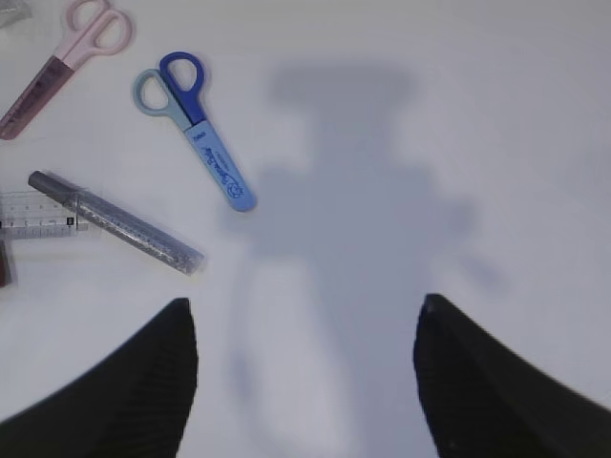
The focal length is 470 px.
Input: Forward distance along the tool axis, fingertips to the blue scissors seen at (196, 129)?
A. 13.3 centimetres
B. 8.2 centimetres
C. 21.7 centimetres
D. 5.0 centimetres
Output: C
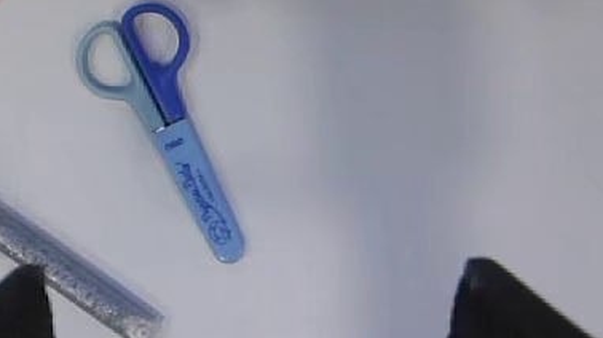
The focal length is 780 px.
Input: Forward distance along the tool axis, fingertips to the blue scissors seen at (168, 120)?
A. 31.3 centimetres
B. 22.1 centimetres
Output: B
